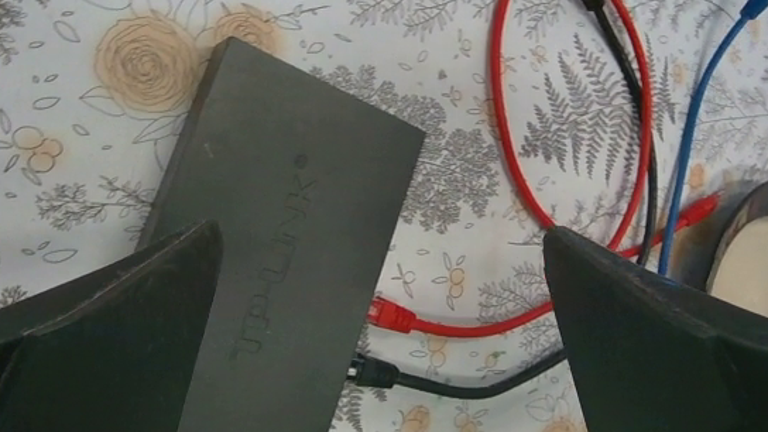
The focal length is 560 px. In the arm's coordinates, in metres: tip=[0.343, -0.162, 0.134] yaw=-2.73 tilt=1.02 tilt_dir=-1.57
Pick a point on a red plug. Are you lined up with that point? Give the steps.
Red plug: pixel (390, 312)
Where the gripper would land if lowered straight down: (266, 220)
Gap right in the image ≈ 0.065 m
Gap up in the image ≈ -0.047 m
Image right, in the arm's axes = (cos(yaw), sin(yaw)) = (cos(-2.73), sin(-2.73)) = (-0.916, -0.400)
Image up, in the arm's axes = (-sin(yaw), cos(yaw)) = (0.400, -0.916)
Move = gap right × image right + gap up × image up = 0.065 × (-0.916, -0.400) + (-0.047) × (0.400, -0.916) = (-0.078, 0.017) m
Target = tip + move = (0.343, -0.162) + (-0.078, 0.017) = (0.265, -0.145) m
Distance to move = √((-0.078)² + 0.017²) = 0.080 m
Lined up (within 0.02 m)? 0.080 ≥ 0.02, so no
